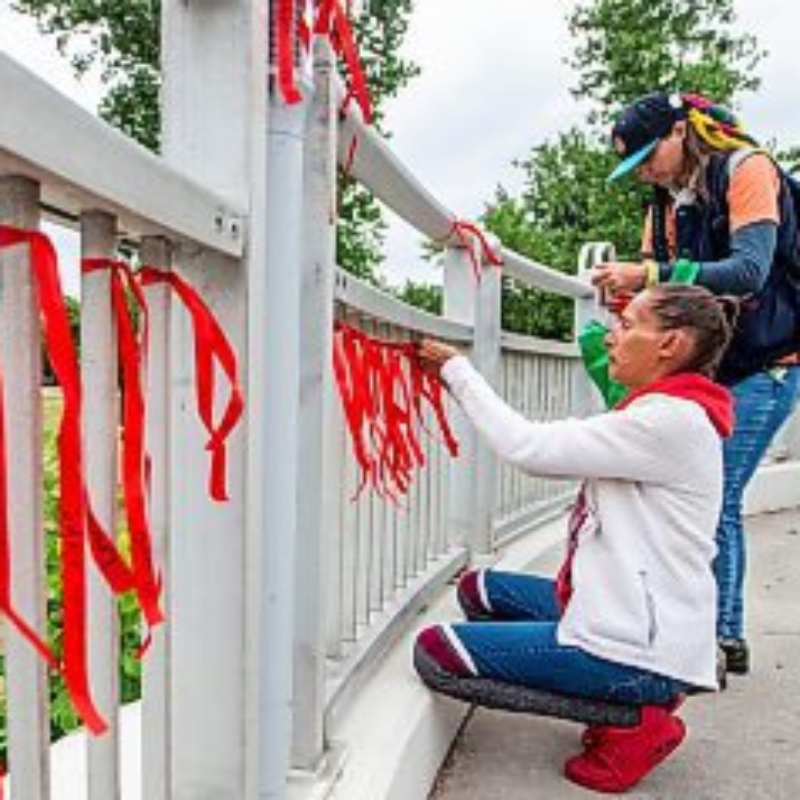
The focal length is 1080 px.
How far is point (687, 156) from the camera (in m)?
2.491
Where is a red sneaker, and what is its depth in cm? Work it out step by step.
Pixel: (626, 751)
Edge pixels: (576, 781), (680, 721)
Size in the image = sqrt((680 - 576)^2 + (781 - 721)^2) = 120 px
Actual size ≈ 23.4 cm
Depth = focal length * actual size / size in the image = 1080 * 23.4 / 120 = 210.6 cm
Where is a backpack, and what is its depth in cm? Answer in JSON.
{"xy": [798, 280], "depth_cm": 247.3}
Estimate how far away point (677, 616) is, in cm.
200.3
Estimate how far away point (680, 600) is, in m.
2.018
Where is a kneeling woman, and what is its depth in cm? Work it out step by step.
Pixel: (613, 536)
Edge pixels: (573, 778), (653, 287)
Size in the image = sqrt((653 - 573)^2 + (778 - 287)^2) = 497 px
Actual size ≈ 93.5 cm
Depth = focal length * actual size / size in the image = 1080 * 93.5 / 497 = 203.2 cm
